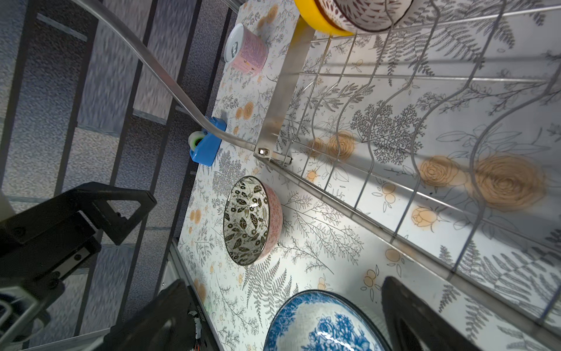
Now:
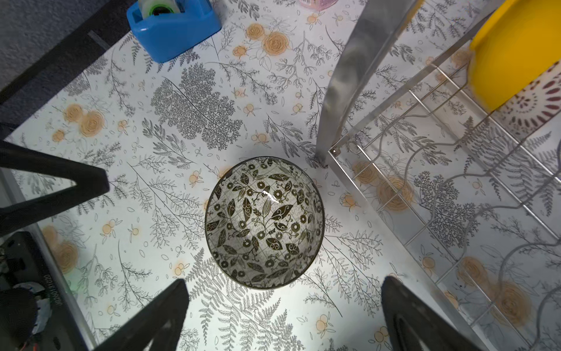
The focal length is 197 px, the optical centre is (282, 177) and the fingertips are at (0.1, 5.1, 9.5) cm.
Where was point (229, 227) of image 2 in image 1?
[244, 236]
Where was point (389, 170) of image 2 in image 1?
[329, 133]
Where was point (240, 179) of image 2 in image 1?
[238, 203]
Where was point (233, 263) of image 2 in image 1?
[243, 256]
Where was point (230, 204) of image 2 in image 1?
[241, 221]
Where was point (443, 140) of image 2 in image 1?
[361, 74]
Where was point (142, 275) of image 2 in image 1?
[227, 290]
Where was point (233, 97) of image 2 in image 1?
[239, 158]
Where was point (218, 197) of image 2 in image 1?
[228, 219]
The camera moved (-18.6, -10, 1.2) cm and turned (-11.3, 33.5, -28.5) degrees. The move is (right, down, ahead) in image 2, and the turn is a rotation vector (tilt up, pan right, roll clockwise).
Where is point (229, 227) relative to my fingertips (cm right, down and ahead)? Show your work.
Match in image 1: (244, 236)
Lens distortion: small
Without the rotation = (244, 236) rotated by (11.3, -33.5, 28.5) degrees = (72, 141)
Parallax in x = 72 - 229 = -157 px
Pixels from centre = 72 - 282 = -210 px
Depth = (focal length * move right - pixels from centre * move ahead) / parallax = (197 * (-18.6) - (-210) * 1.2) / (-157) = (-3664.2 - (-252)) / (-157) = -3412.2 / (-157) = 21.7 cm
Right of the camera ~ -5.9 cm
Down from the camera ~ 5.2 cm
From the fingertips = (right, down, depth) - fingertips = (-5.9, 5.2, 21.7) - (0.1, 5.1, 9.5) = (-6.0, 0.1, 12.2) cm
Between the fingers? no
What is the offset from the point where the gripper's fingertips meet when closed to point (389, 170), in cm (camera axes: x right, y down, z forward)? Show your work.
Match in image 1: (329, 133)
Lens distortion: small
Without the rotation = (329, 133) rotated by (11.3, -33.5, 28.5) degrees = (241, 91)
Parallax in x = 241 - 389 = -148 px
Pixels from centre = 241 - 282 = -41 px
Depth = (focal length * move right - pixels from centre * move ahead) / parallax = (197 * (-18.6) - (-41) * 1.2) / (-148) = (-3664.2 - (-49.2)) / (-148) = -3615 / (-148) = 24.4 cm
Right of the camera = (x - centre x) * depth / focal length = (389 - 282) * 24.4 / 197 = 13.3 cm
Down from the camera = (y - centre y) * depth / focal length = (170 - 177) * 24.4 / 197 = -0.9 cm
From the fingertips = (right, down, depth) - fingertips = (13.3, -0.9, 24.4) - (0.1, 5.1, 9.5) = (13.2, -6.0, 14.9) cm
Between the fingers? no
